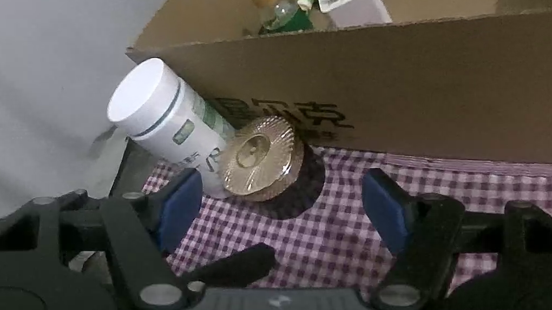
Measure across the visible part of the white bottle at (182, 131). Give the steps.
True size ≈ 8.8 cm
Opposite edges: (123, 80), (219, 162)
Size in the image = sqrt((219 - 123)^2 + (162 - 80)^2) = 126 px
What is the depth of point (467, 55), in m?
0.145
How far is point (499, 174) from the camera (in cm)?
20.6
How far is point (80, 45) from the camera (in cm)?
115.5
